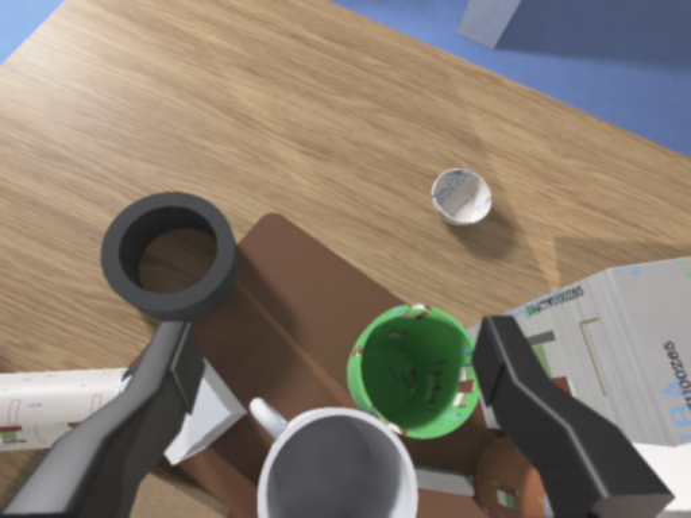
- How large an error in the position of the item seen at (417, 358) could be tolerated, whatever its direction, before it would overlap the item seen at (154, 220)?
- 11.7 cm.
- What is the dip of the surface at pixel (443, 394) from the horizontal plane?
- 85 degrees.
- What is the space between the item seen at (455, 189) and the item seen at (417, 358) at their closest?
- 12.7 cm.
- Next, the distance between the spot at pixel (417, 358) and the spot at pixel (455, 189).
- 18.7 cm.
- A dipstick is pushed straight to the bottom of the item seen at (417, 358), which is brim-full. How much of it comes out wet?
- 10.7 cm.
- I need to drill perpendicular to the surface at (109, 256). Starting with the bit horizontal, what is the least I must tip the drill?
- 90 degrees.
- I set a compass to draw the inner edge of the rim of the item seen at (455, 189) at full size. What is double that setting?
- 5.8 cm.
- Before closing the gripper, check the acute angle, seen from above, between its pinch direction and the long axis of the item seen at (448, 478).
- 10 degrees.
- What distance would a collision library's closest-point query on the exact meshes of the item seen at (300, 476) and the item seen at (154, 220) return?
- 8.9 cm.
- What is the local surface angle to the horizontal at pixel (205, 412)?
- 0 degrees.
